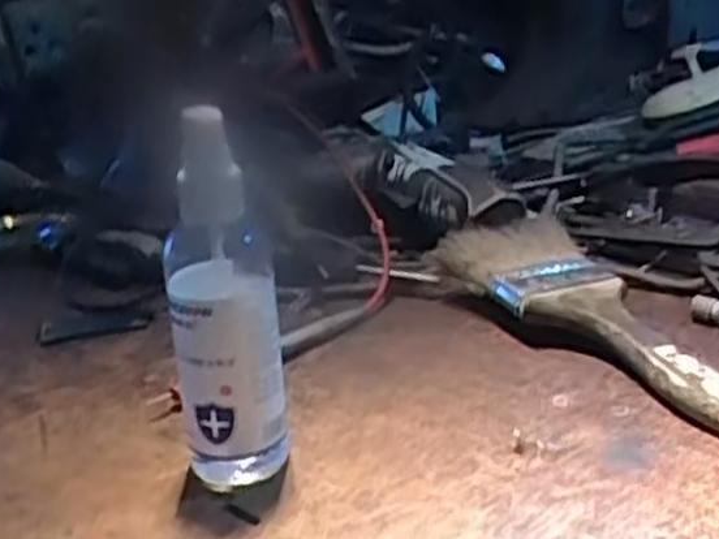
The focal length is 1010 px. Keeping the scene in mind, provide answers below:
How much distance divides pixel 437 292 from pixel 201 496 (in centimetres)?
18.9

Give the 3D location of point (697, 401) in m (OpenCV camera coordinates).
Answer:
(0.136, 0.053, 0.403)

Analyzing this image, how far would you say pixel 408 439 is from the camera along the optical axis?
0.408m

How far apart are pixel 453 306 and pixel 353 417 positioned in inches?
4.11

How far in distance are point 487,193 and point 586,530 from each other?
0.255 meters

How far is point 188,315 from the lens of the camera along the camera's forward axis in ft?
1.191

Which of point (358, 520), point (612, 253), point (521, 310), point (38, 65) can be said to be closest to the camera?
point (358, 520)

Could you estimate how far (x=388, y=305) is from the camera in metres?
0.522

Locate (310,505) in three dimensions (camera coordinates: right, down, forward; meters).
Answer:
(-0.018, 0.087, 0.371)

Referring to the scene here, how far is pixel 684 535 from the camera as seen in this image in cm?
34.2

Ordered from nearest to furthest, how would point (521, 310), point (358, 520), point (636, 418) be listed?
point (358, 520) < point (636, 418) < point (521, 310)

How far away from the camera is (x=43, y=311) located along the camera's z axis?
55.7 centimetres

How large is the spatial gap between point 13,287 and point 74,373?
12.6 cm

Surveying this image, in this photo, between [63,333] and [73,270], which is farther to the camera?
[73,270]

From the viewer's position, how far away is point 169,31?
0.733m

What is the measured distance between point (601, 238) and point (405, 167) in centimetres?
12.6

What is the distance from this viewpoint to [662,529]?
13.58 inches

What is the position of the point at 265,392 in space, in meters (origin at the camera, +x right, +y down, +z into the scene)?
(-0.035, 0.046, 0.377)

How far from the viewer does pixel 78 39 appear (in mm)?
737

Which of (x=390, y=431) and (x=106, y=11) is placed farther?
(x=106, y=11)

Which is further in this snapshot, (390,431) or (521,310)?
(521,310)

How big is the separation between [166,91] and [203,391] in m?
0.416

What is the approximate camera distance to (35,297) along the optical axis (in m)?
0.572
